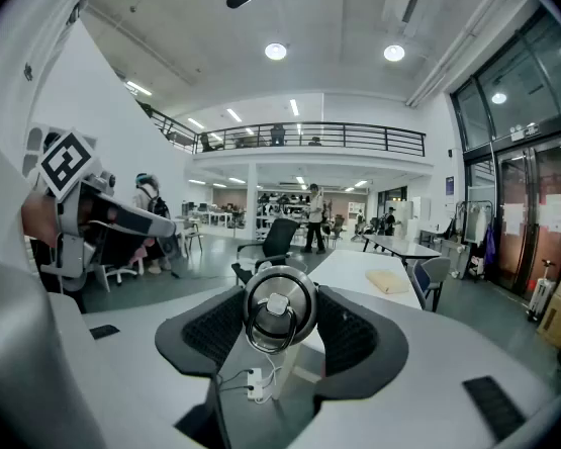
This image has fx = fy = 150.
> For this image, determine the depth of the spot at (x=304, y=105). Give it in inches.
About 155.0 inches.
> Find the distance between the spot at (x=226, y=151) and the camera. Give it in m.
About 4.268 meters.
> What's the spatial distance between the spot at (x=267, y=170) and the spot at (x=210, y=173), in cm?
About 198.6 centimeters.
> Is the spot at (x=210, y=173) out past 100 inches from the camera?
Yes.
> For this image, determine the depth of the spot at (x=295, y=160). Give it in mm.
About 3905 millimeters.
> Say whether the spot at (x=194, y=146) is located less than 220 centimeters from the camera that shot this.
No.
